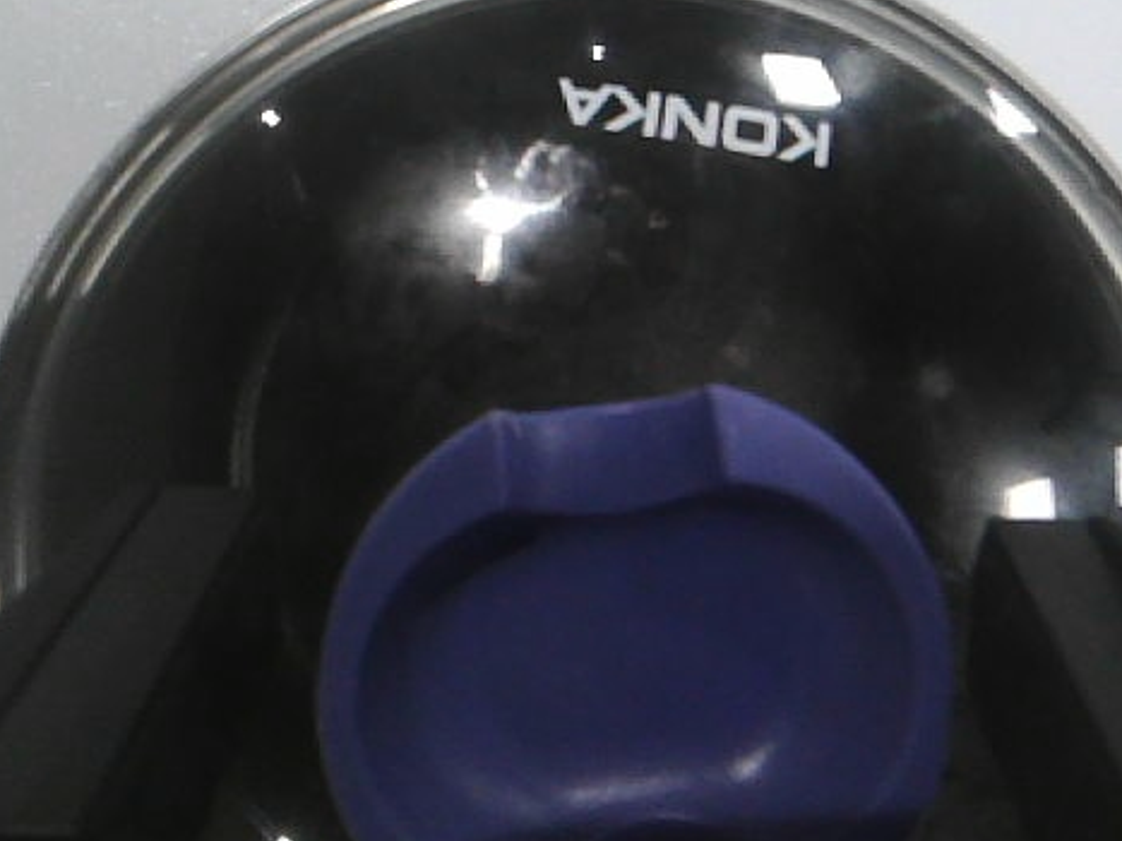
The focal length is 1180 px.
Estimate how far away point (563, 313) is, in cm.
15.6
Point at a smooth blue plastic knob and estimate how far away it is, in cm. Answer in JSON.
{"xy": [635, 688], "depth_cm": 11.6}
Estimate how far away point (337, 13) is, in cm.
16.0
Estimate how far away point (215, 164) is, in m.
0.160
